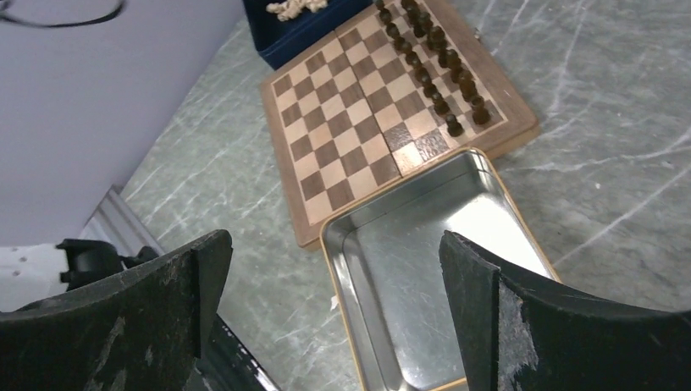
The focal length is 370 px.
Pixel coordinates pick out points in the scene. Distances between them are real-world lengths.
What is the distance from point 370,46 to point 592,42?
25.3cm

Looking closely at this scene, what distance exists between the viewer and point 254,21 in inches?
24.06

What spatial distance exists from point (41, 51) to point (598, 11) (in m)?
0.747

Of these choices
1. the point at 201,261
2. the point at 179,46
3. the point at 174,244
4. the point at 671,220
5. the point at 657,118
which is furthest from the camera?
the point at 179,46

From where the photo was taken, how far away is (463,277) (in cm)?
11.7

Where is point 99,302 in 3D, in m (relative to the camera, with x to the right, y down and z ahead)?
(-0.050, 0.022, 0.075)

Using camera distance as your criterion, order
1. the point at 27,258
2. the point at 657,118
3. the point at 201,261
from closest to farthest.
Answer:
the point at 201,261 → the point at 657,118 → the point at 27,258

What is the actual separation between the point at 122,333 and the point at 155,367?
0.061 feet

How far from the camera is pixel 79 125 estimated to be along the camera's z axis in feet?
2.050

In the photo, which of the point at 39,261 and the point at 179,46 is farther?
the point at 179,46

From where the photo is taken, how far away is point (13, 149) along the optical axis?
0.577 metres

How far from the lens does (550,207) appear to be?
0.342 m

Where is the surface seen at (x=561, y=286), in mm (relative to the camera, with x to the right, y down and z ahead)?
(51, 22, 86)

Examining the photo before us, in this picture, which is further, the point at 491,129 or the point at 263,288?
the point at 263,288

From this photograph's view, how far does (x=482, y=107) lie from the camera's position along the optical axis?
0.360 metres

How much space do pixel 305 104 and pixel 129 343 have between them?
45.1 cm

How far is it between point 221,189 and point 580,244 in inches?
18.40

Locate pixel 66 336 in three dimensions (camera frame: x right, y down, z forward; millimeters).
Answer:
(-49, 25, 64)

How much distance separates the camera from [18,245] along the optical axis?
2.085ft

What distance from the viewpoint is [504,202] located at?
1.172 feet

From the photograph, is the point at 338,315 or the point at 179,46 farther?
the point at 179,46

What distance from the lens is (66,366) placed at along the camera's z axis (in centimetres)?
6.4

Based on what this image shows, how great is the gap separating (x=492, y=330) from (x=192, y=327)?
0.287 ft
